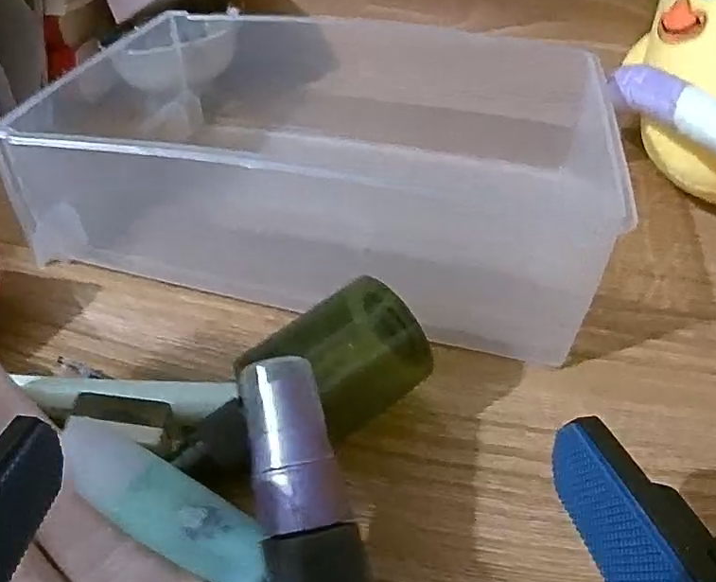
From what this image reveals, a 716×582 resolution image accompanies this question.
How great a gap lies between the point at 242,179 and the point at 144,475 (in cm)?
10.4

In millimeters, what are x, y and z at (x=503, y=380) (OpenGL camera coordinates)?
(55, -34, -216)

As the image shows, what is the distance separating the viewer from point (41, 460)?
94 mm

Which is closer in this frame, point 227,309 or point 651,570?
point 651,570

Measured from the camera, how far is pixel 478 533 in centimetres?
17.1

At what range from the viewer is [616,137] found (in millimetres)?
205

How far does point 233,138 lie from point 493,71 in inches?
6.41

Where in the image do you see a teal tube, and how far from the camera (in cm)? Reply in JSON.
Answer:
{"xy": [165, 506], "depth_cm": 14.6}

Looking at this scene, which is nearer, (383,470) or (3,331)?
(383,470)

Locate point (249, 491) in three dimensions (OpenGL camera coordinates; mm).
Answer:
(-32, -61, -168)

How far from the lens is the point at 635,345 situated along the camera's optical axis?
227 mm

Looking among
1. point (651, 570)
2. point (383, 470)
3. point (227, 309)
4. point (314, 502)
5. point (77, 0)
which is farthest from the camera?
point (77, 0)

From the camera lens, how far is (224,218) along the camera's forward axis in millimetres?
214

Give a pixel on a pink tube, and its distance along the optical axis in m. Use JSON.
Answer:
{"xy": [97, 545], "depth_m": 0.142}

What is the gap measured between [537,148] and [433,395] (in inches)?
7.01

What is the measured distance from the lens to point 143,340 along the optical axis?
231 millimetres

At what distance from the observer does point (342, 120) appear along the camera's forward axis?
13.49 inches

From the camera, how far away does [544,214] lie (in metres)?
0.17

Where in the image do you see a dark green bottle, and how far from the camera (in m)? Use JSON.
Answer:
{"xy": [349, 350], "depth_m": 0.174}

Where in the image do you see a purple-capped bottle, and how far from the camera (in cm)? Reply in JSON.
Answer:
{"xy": [310, 522], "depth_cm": 13.3}

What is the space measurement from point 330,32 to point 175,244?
15.7cm

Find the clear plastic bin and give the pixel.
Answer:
(316, 181)
